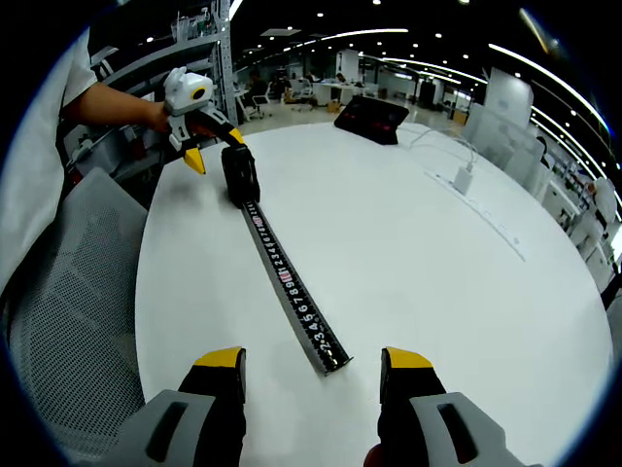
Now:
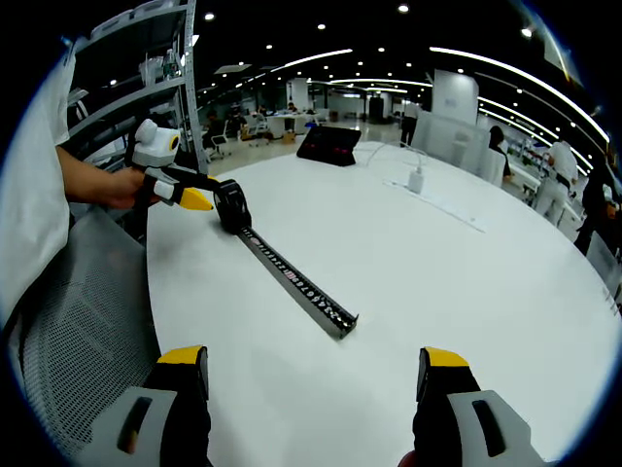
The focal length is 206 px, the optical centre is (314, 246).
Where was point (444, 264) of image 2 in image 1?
[478, 296]
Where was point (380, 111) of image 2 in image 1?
[431, 97]
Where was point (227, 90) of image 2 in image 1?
[275, 53]
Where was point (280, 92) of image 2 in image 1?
[330, 61]
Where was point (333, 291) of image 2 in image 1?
[334, 308]
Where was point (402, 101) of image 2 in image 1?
[454, 92]
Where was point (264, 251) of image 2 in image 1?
[264, 237]
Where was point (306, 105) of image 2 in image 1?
[355, 78]
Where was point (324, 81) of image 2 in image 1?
[376, 57]
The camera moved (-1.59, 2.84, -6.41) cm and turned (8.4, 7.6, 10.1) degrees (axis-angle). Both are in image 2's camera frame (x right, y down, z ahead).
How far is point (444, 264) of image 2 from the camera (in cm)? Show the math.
Match in image 1: (478, 296)
Lens distortion: too large to triangulate
Estimated depth ≈ 26.1 cm
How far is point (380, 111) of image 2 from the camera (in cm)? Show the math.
Match in image 1: (431, 97)
Lens distortion: too large to triangulate
Estimated depth ≈ 456.2 cm
